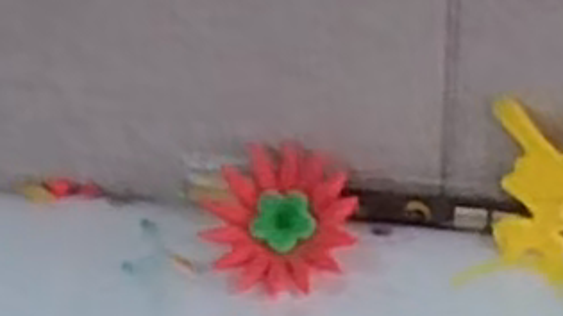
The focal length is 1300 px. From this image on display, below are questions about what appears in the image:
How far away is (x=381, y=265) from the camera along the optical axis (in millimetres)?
411

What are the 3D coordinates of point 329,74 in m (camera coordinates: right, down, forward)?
(0.015, -0.026, 0.400)

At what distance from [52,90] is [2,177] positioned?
5.0cm

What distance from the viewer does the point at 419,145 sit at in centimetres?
41.5

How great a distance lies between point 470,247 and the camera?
0.413 metres

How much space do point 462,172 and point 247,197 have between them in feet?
0.228

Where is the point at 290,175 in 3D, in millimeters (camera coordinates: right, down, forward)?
(3, 6, 421)

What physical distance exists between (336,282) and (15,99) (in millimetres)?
120

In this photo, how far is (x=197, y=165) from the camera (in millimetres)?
432

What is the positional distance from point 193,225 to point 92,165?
0.133 ft

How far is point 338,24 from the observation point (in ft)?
1.263

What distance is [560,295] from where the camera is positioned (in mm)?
396

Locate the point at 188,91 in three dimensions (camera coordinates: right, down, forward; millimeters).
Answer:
(-29, -21, 413)

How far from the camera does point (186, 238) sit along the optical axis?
42.5 centimetres

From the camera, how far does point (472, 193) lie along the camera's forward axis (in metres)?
0.422

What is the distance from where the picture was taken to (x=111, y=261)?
1.402ft

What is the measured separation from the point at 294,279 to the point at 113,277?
5.8cm

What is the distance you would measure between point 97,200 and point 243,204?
0.192 feet
